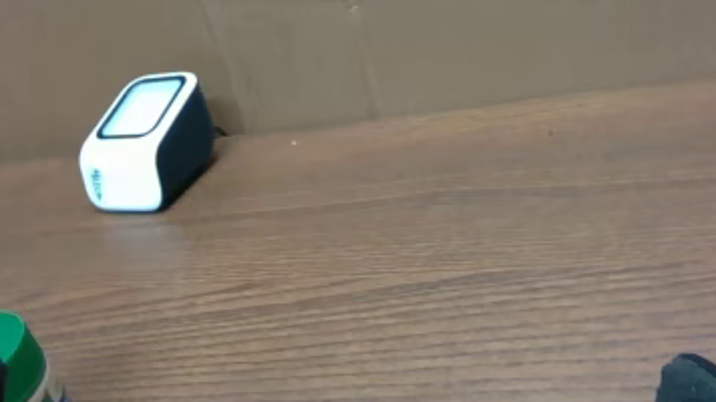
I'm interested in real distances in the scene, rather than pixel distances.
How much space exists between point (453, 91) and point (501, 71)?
0.05 metres

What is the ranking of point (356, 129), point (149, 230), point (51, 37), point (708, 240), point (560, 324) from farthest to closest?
point (51, 37) → point (356, 129) → point (149, 230) → point (708, 240) → point (560, 324)

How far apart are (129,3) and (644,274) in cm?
54.4

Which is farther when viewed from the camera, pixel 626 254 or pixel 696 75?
pixel 696 75

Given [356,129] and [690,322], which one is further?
[356,129]

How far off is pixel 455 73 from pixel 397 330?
0.31 meters

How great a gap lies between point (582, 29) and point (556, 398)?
0.36 meters

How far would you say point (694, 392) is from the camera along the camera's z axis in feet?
0.29

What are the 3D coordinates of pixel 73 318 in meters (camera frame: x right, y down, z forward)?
(-0.202, 0.083, 0.467)

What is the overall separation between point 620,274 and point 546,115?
0.747 ft

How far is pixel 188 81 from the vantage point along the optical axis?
606 millimetres

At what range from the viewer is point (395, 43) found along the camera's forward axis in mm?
609

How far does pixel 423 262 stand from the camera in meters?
0.43

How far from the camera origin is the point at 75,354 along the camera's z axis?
0.43 meters

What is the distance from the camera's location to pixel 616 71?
577 mm

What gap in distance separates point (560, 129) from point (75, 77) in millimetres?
528

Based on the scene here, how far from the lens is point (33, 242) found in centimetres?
58.7

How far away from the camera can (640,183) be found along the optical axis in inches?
17.75

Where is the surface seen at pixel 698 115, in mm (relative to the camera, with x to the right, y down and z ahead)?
(269, -68, 514)

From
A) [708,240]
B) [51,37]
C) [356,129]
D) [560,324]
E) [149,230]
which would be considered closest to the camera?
[560,324]

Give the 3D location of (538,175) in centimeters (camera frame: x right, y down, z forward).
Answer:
(13.4, -2.0, 49.1)

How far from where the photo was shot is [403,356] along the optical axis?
36.4 centimetres

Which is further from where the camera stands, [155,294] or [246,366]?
[155,294]
